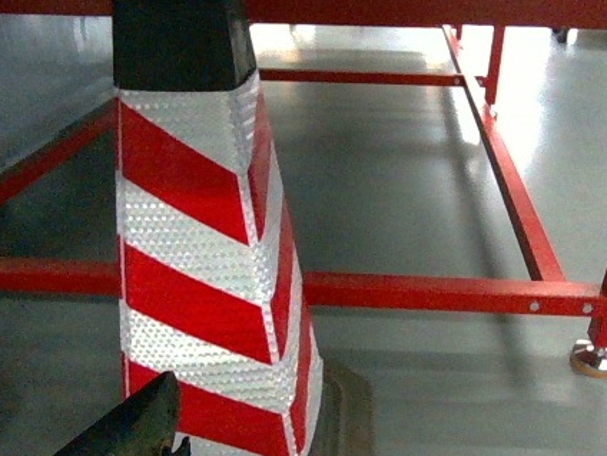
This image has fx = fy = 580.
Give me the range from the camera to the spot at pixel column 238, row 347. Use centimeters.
55.8 centimeters
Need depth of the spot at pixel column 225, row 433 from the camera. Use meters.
0.597 meters
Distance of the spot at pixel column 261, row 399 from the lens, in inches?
22.8 inches
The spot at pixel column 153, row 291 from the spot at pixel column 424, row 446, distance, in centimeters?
42.4 centimeters
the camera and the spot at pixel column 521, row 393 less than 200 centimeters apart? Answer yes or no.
yes
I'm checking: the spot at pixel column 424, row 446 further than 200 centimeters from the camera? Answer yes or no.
no
